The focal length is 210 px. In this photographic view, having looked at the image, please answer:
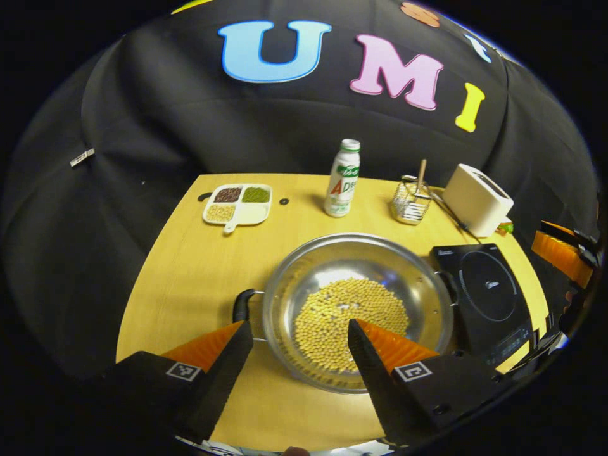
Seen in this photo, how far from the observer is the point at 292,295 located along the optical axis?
11.78 inches

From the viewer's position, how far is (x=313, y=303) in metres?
0.306

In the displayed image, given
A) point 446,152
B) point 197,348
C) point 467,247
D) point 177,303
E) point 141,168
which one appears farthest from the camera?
point 446,152

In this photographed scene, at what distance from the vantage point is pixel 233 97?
446 millimetres

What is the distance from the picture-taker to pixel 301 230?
440 millimetres

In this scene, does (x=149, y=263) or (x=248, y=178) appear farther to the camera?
(x=248, y=178)

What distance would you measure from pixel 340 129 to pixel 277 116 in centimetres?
20.4

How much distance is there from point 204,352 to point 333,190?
16.24 inches

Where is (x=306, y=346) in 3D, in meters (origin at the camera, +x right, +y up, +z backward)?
(0.005, -0.194, -0.247)

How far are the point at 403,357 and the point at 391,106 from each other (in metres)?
0.726

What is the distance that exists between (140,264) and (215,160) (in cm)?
53.2

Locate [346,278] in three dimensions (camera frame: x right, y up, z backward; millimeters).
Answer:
(75, -101, -344)

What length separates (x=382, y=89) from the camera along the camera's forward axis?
46.5 cm

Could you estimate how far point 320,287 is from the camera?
0.327 meters

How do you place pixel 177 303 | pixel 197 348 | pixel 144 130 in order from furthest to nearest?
pixel 144 130 → pixel 177 303 → pixel 197 348

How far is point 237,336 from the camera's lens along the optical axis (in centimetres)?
11.2

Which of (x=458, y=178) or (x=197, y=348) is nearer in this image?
(x=197, y=348)

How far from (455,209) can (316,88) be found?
598 millimetres

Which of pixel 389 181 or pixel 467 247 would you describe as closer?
pixel 467 247

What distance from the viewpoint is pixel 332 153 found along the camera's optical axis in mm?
634

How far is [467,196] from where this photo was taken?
0.460 m

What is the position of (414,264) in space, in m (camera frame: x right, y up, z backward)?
(0.185, -0.068, -0.297)

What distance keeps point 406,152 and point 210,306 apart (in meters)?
0.794
